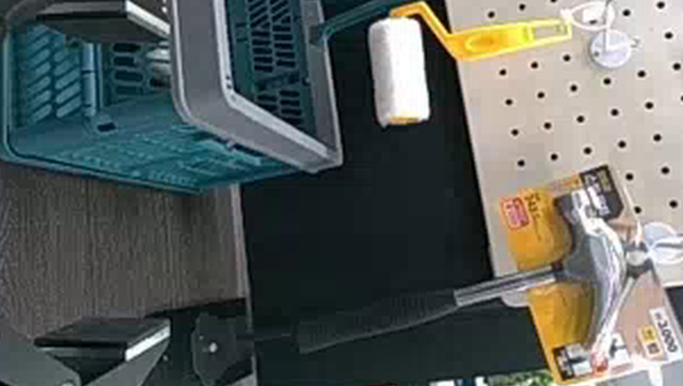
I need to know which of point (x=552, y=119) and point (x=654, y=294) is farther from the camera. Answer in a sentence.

Comparing point (x=552, y=119) with point (x=654, y=294), the object at greater depth is point (x=552, y=119).

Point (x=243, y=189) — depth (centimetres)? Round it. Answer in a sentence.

The photo places point (x=243, y=189) at a depth of 63 cm.

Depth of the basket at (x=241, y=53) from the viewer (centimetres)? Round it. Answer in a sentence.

From where the picture was taken, the basket at (x=241, y=53) is about 53 cm away.

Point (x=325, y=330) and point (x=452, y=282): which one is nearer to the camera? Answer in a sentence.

For point (x=325, y=330) versus point (x=452, y=282), closer to the camera is point (x=325, y=330).

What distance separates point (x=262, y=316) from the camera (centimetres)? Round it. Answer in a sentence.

The distance between the lens and point (x=262, y=316) is 61 cm.

